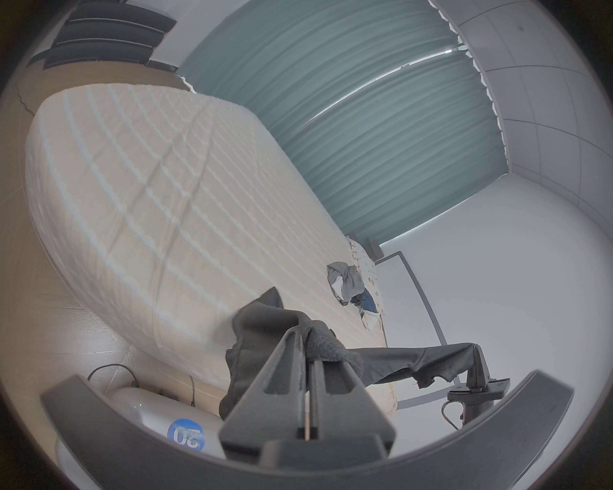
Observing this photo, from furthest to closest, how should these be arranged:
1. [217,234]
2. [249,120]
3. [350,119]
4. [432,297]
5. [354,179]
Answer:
[354,179]
[350,119]
[432,297]
[249,120]
[217,234]

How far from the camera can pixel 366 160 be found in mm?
1536

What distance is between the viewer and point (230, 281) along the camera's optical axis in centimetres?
34.5

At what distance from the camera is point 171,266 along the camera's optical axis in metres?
0.247

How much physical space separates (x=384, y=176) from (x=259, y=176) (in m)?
1.461

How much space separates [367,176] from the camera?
1628 millimetres

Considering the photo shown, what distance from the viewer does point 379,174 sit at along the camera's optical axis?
159.6cm

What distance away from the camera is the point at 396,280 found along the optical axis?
1492mm

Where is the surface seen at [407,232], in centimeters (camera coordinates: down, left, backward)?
(-16.2, -129.1, -190.8)

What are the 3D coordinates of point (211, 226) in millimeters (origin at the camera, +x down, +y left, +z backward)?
(-45, 228, -364)

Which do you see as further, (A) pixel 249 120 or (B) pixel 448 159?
(B) pixel 448 159

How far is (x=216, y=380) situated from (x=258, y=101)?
2018 millimetres

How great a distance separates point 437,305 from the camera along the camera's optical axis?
41.62 inches

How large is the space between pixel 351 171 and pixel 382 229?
832mm

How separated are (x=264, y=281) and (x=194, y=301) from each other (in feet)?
0.659

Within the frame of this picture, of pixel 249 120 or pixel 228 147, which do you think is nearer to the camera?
pixel 228 147

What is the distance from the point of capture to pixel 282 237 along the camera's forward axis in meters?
0.625

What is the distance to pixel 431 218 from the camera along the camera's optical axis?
1.778 metres

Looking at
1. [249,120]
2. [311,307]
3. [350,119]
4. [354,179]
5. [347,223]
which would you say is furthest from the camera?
[347,223]

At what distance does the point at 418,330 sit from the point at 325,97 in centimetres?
216.2

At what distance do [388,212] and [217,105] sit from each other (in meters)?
1.903

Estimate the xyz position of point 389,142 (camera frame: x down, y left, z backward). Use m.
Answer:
(-1.035, -0.841, -1.397)
